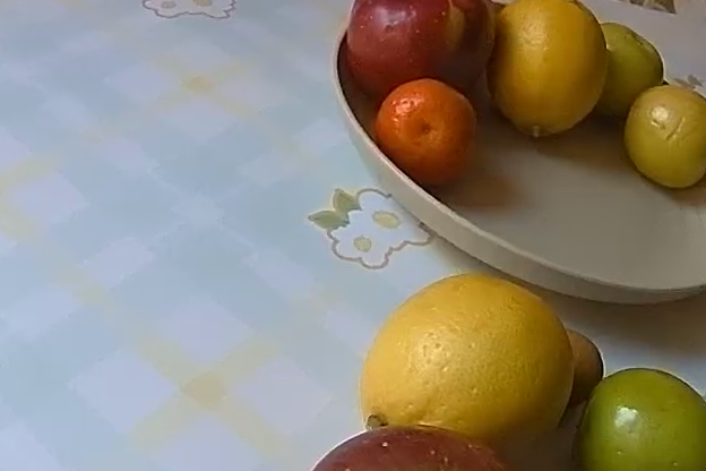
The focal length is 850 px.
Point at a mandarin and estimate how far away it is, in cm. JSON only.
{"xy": [427, 128], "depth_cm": 30.6}
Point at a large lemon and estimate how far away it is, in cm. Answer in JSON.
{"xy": [464, 360], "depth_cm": 21.3}
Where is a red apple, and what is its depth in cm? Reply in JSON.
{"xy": [419, 26], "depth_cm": 31.6}
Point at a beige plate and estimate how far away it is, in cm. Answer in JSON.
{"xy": [583, 236], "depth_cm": 33.6}
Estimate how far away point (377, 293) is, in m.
0.290
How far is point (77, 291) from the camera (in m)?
0.258
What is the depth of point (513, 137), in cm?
36.7
